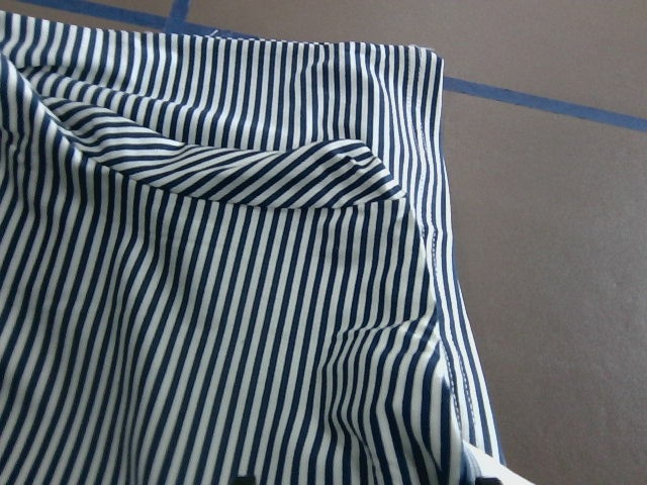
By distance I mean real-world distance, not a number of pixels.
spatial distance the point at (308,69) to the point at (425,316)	153 mm
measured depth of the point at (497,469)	169 mm
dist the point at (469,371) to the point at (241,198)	136 mm
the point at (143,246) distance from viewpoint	212 mm
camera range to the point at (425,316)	205 mm
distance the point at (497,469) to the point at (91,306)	175 mm
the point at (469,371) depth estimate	221 mm
